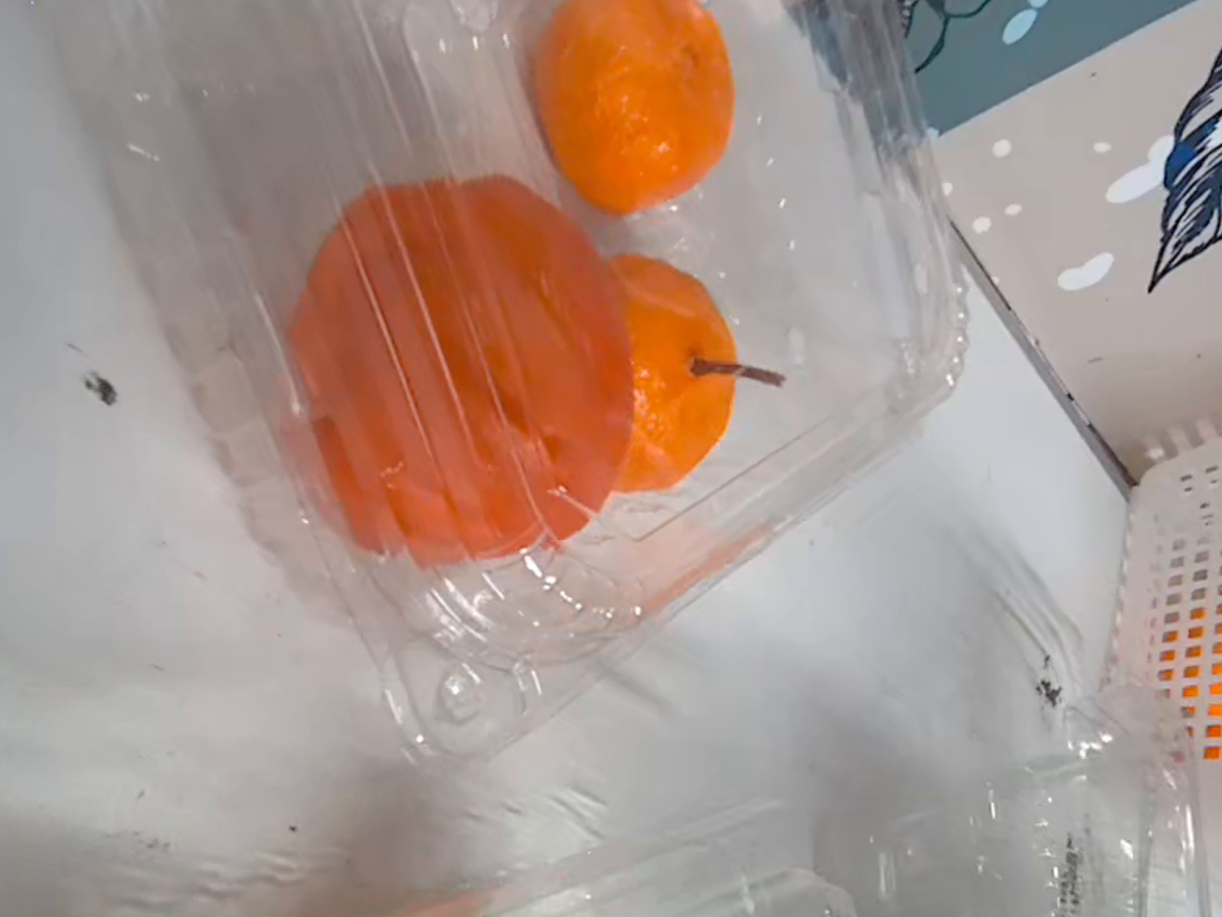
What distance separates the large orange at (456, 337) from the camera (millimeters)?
198
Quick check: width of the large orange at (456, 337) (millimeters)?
66
